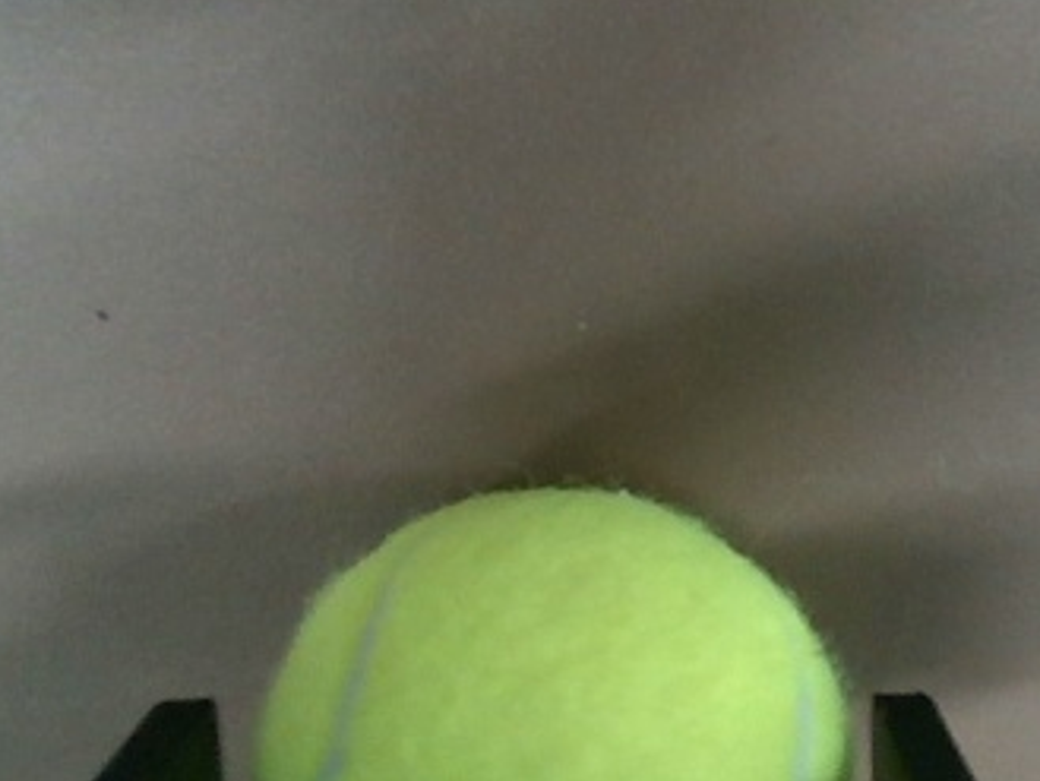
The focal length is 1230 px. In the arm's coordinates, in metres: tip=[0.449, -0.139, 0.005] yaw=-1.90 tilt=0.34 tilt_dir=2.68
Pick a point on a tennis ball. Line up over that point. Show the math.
Tennis ball: pixel (551, 754)
Where the gripper would land: (555, 660)
Offset right in the image ≈ 0.006 m
Offset up in the image ≈ 0.039 m (as if seen from straight overhead; perspective puts the point's pixel below the landing spot)
Image right, in the arm's axes = (cos(yaw), sin(yaw)) = (cos(-1.90), sin(-1.90)) = (-0.323, -0.946)
Image up, in the arm's axes = (-sin(yaw), cos(yaw)) = (0.946, -0.323)
Move = offset right · image right + offset up · image up = 0.006 · (-0.323, -0.946) + 0.039 · (0.946, -0.323) = (0.035, -0.018) m
Goal = tip + move = (0.449, -0.139) + (0.035, -0.018) = (0.484, -0.157) m
Length of the move = √(0.035² + (-0.018)²) = 0.039 m
Lined up already (within 0.02 m)? 0.039 ≥ 0.02, so no
